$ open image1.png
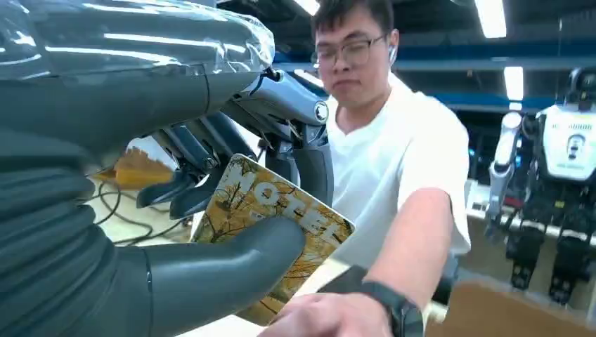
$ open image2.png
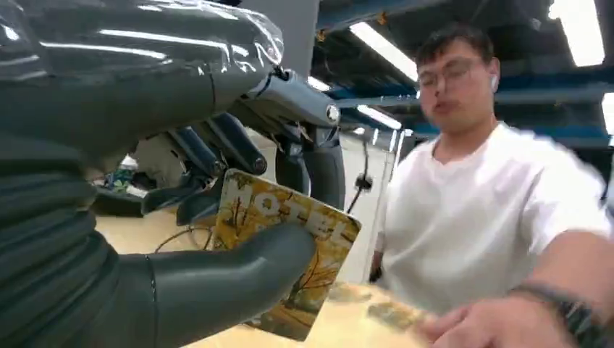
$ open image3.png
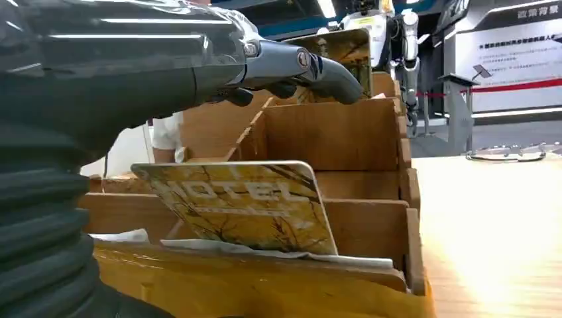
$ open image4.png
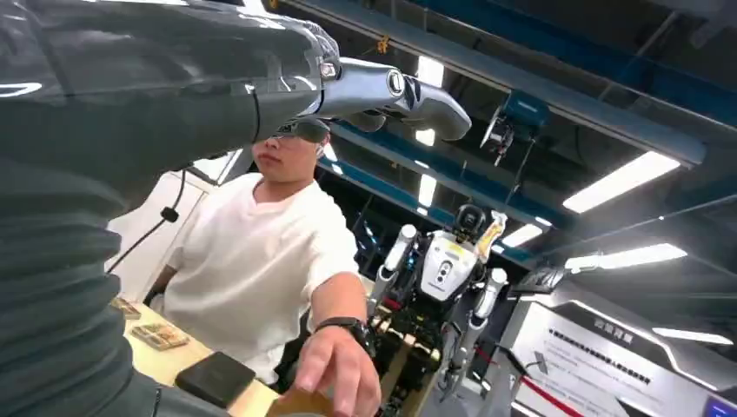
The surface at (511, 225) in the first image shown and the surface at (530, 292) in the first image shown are 40 centimetres apart.
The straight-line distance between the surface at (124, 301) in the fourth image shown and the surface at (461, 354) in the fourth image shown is 187 centimetres.
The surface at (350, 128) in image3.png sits 21 centimetres from the camera.
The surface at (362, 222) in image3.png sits 12 centimetres from the camera.
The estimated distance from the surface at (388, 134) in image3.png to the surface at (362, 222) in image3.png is 10 centimetres.
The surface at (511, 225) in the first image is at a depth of 181 centimetres.
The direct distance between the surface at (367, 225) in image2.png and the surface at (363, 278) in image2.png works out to 10 centimetres.
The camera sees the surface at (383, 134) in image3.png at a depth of 21 centimetres.
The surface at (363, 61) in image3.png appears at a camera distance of 19 centimetres.
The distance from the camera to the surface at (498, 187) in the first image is 182 centimetres.
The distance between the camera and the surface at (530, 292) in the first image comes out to 178 centimetres.
